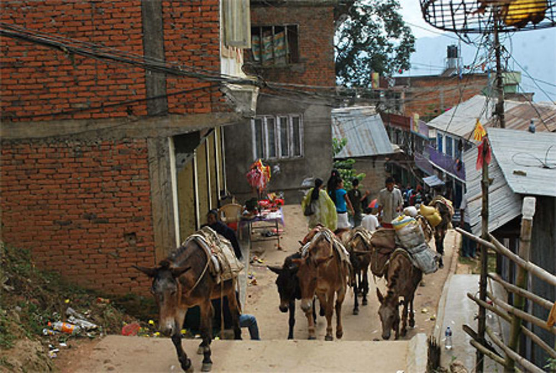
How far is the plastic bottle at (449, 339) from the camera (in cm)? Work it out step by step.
Edges: (448, 325), (448, 349)
True size: about 31.8 cm
Size in the image = 349 - 325 = 24 px
Focal length: about 620 px
Depth = focal length * true size / size in the image = 620 * 31.8 / 24 = 821.5 cm
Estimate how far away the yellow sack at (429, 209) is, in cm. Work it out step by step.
Edges: (419, 208), (439, 213)
True size: about 43.1 cm
Size in the image = sqrt((439 - 419)^2 + (213 - 208)^2) = 21 px
Depth = focal length * true size / size in the image = 620 * 43.1 / 21 = 1272.5 cm
